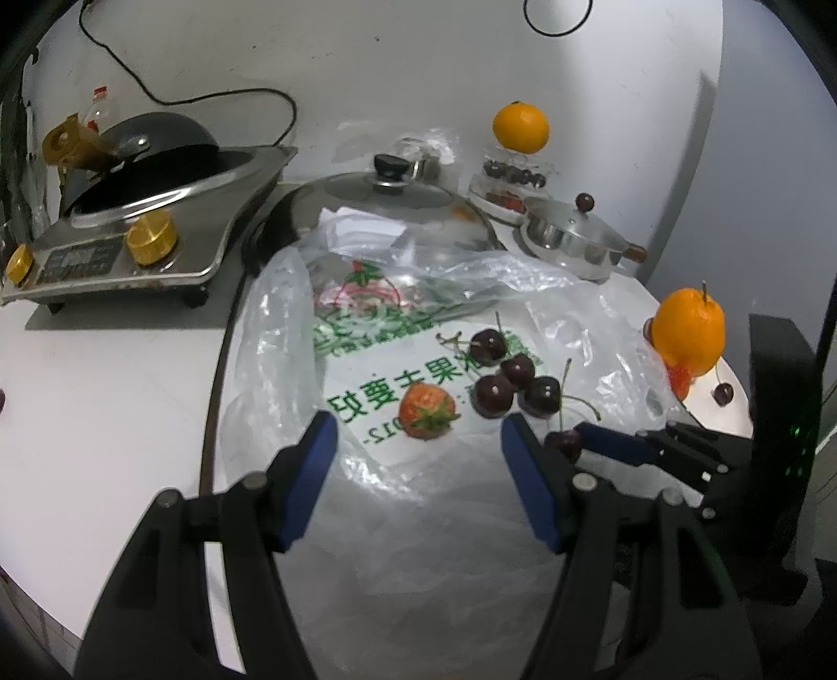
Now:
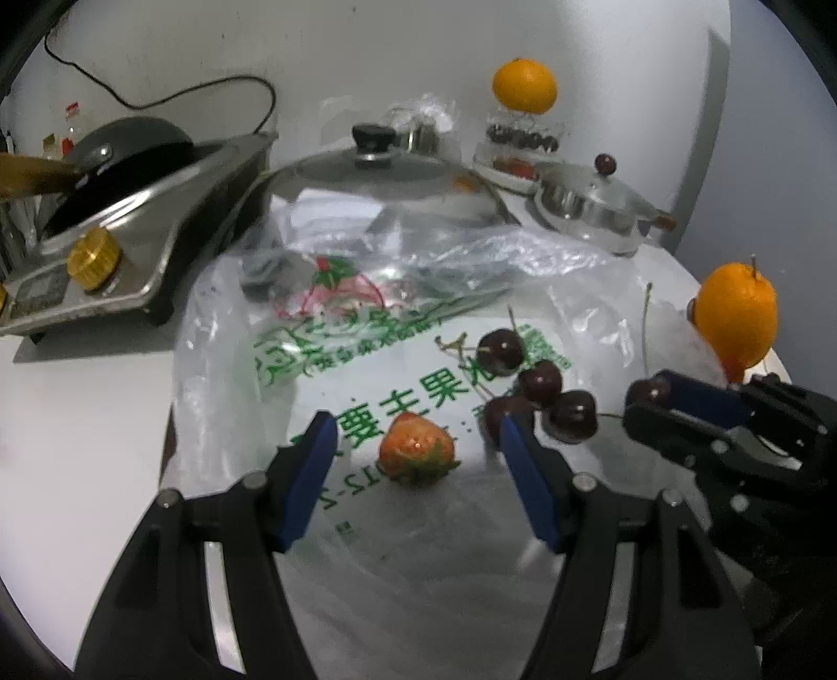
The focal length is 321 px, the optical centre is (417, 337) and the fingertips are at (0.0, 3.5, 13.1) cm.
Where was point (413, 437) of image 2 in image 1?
[428, 394]
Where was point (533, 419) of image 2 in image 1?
[512, 398]
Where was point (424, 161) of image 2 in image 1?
[429, 190]
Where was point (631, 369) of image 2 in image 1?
[589, 367]
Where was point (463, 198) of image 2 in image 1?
[460, 225]
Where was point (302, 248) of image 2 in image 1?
[343, 252]
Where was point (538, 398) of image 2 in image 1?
[516, 381]
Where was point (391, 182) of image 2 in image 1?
[405, 208]
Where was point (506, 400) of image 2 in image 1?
[491, 379]
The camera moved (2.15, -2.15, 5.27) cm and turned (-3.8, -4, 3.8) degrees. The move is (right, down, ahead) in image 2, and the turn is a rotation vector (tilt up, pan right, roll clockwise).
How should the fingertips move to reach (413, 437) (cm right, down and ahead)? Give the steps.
Same point in image 1: (428, 394)
Lens distortion: small
Corrected for the turn = (428, 394) rotated by (3.8, 4, -3.8) degrees = (453, 371)
Disparity in y = 371 - 437 = -66 px
Pixels from centre = 371 - 337 = 34 px
Depth = (focal length * move down - pixels from centre * move ahead) / disparity = (321 * (-2.15) - 34 * 5.27) / (-66) = (-690.15 - 179.18) / (-66) = -869.33 / (-66) = 13.2 cm
Right of the camera: about -0.1 cm
Down from the camera: about 4.3 cm
From the fingertips = (right, down, depth) - fingertips = (-0.1, 4.3, 13.2) - (0.0, 3.5, 13.1) = (-0.1, 0.8, 0.1) cm
Would the fingertips close on that exact spot? yes
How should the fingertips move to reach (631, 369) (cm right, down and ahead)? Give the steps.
Same point in image 1: (589, 367)
Lens distortion: too large to triangulate
Depth: about 17.6 cm
Right of the camera: about 14.0 cm
Down from the camera: about 2.1 cm
From the fingertips = (right, down, depth) - fingertips = (14.0, 2.1, 17.6) - (0.0, 3.5, 13.1) = (14.0, -1.4, 4.5) cm
Would the fingertips close on that exact spot? no
